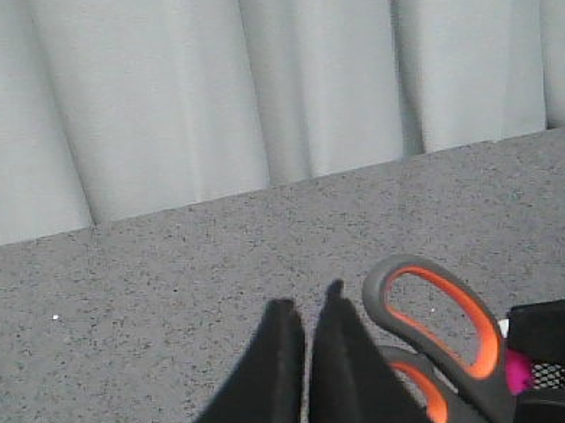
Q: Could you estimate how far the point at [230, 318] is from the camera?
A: 51.5 cm
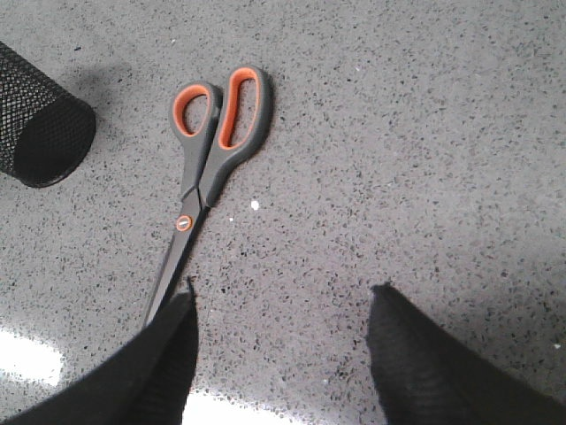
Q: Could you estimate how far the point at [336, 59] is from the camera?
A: 29.3 cm
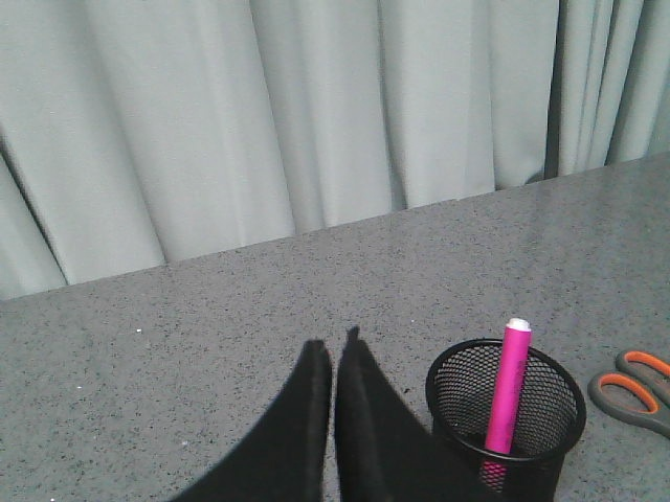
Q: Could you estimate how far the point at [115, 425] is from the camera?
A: 41.8 cm
